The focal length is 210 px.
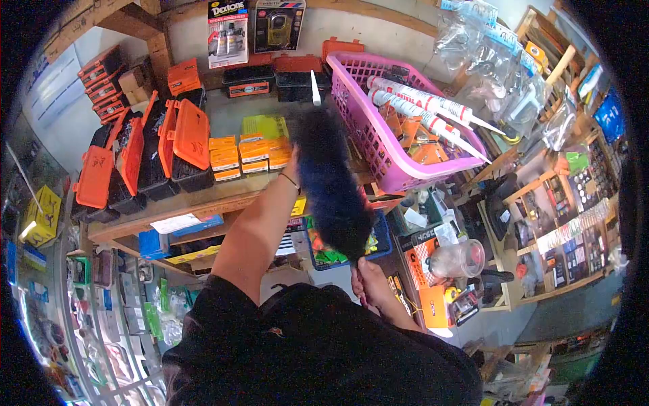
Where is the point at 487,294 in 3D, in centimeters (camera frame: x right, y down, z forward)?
(190.8, 98.7, 157.5)

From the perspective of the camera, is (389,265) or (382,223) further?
(389,265)

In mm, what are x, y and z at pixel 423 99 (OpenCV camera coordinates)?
(259, -259, 406)

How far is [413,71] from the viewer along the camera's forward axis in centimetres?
49.7

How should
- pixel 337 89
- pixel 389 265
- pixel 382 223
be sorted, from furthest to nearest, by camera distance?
pixel 389 265 → pixel 382 223 → pixel 337 89

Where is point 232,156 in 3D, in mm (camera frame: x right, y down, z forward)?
(-148, -88, 338)

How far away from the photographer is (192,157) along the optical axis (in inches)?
11.26

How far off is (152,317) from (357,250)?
92.2 centimetres

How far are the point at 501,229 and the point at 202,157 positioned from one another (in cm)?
234.7

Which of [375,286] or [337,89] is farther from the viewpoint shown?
[337,89]

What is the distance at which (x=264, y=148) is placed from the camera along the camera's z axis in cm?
36.2

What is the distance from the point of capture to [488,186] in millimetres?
1512

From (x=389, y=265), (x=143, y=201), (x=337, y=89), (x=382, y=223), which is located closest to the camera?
(x=143, y=201)

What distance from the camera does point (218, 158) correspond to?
328 mm

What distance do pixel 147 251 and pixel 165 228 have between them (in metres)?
0.263

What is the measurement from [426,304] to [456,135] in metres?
0.725

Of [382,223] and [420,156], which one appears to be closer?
[420,156]

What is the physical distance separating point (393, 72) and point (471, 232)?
6.957ft

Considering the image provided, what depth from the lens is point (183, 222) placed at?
1.220 feet

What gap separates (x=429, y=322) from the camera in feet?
2.391

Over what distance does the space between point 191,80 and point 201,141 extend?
0.798 ft

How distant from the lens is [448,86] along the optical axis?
2.280 feet

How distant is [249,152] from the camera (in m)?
0.354
